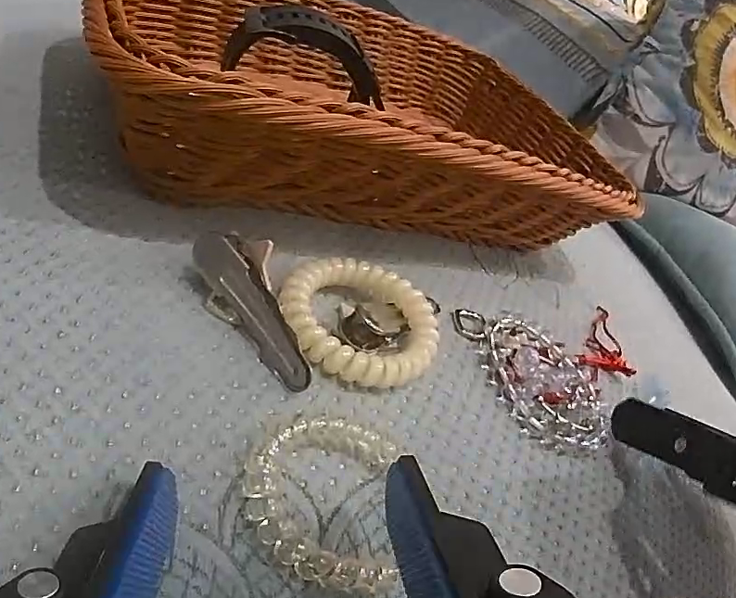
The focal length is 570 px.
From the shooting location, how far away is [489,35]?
2.415 feet

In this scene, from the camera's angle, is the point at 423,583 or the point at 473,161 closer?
the point at 423,583

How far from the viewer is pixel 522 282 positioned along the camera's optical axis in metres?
0.28

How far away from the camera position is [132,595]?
0.07 meters

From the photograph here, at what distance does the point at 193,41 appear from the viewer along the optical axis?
11.30 inches

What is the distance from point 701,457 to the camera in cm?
16.8

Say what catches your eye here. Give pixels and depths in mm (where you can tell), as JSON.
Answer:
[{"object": "clear spiral bracelet", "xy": [318, 508]}, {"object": "metal clip", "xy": [252, 306], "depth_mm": 166}, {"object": "brown wicker basket", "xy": [473, 184]}, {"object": "cream spiral ring", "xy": [361, 332]}, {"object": "black strap", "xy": [303, 35], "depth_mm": 189}]

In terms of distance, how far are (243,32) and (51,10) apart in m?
0.23

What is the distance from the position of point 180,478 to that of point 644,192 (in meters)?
0.56

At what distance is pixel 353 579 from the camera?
0.12 m

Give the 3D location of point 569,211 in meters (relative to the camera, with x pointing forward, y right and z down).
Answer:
(0.274, 0.102, -0.044)

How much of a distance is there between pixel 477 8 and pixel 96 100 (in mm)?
706

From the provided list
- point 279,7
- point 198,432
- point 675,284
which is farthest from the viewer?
point 675,284

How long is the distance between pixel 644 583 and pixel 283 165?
0.20 meters

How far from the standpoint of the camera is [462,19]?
2.590 feet

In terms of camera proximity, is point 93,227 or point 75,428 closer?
point 75,428

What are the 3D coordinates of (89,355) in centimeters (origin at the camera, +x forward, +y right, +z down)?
(13.4, -7.2, 1.4)

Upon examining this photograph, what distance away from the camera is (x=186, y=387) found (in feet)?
0.47
